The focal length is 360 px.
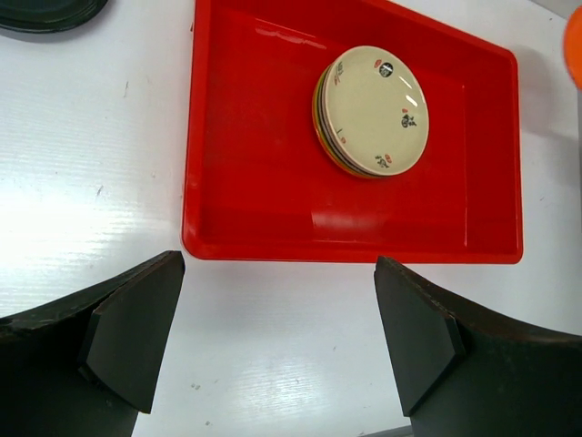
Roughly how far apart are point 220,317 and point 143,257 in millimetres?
98

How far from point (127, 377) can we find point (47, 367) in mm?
37

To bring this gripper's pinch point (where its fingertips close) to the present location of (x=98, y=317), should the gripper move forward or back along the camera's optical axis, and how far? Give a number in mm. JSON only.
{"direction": "back", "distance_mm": 64}

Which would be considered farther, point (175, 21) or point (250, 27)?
point (250, 27)

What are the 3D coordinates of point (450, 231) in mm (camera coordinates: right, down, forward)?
(230, 14, 513)

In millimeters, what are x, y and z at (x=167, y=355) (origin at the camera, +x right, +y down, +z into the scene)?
(-120, 130, 345)

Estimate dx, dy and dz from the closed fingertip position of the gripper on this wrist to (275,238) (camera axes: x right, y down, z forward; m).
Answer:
(-0.011, 0.002, 0.247)

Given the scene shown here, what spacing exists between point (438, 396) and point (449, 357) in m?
0.014

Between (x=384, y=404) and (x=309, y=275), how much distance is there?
0.199m

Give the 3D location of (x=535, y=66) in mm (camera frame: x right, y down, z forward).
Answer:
(442, -282, 639)

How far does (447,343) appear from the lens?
7.9 cm

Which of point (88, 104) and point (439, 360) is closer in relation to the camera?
point (439, 360)

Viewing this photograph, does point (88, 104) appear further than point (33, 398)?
Yes

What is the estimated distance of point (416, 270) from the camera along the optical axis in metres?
0.487

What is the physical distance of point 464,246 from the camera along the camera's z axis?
1.711 feet

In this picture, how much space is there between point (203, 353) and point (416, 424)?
0.299 m

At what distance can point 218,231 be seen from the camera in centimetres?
37.1

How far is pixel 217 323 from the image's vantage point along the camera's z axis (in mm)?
368

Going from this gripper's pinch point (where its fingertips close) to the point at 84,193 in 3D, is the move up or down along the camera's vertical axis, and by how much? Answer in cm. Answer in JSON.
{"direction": "up", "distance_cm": 4.2}

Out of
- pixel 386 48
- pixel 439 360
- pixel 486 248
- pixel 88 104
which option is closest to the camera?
pixel 439 360

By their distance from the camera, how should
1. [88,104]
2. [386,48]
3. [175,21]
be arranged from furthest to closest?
[386,48] > [175,21] > [88,104]

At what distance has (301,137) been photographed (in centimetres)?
41.9

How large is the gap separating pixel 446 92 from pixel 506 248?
24.1 cm

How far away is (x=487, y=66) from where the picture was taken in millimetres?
493

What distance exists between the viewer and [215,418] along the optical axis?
1.185 ft

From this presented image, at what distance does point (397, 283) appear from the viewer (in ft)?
0.385

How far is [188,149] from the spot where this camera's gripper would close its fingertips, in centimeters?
17.8
